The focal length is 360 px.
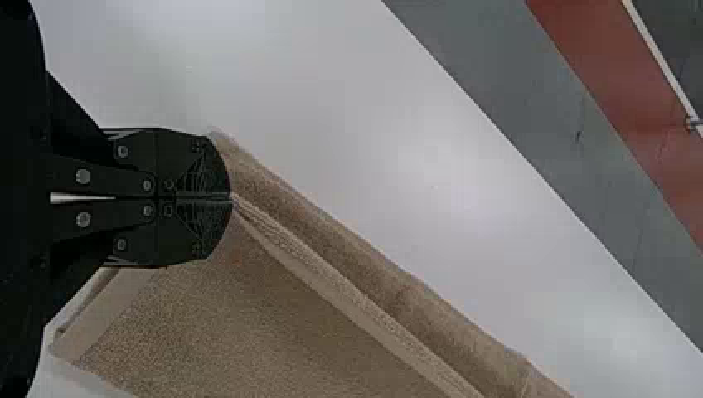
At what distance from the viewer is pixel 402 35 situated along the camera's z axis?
0.346 m

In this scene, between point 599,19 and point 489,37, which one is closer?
point 489,37

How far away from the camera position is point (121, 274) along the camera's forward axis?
22.2cm

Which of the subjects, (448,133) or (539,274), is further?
(539,274)

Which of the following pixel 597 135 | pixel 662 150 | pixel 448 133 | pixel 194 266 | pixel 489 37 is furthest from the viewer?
pixel 662 150

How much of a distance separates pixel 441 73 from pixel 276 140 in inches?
7.66

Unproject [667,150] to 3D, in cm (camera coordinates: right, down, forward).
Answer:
(217.3, -32.7, 244.6)

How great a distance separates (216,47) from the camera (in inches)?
10.29

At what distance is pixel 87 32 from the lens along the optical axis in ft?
0.735

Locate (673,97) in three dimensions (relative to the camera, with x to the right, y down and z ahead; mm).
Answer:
(2330, -728, 2571)

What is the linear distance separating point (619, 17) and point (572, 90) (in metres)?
0.831

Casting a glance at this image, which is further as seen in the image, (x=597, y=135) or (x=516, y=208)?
(x=597, y=135)

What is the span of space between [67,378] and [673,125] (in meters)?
3.438

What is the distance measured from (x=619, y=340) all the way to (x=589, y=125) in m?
1.887

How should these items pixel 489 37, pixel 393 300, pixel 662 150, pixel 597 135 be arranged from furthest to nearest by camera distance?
pixel 662 150, pixel 597 135, pixel 489 37, pixel 393 300

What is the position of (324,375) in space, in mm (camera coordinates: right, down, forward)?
(-21, 136, 273)

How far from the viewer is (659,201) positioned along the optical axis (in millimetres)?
2319

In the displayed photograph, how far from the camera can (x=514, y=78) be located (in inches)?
67.22

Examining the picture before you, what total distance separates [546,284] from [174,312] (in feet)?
1.292

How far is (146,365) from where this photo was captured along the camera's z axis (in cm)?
22.6

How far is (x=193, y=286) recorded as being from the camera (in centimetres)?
24.1

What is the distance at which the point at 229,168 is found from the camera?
0.256 m

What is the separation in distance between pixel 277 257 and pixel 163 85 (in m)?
0.142
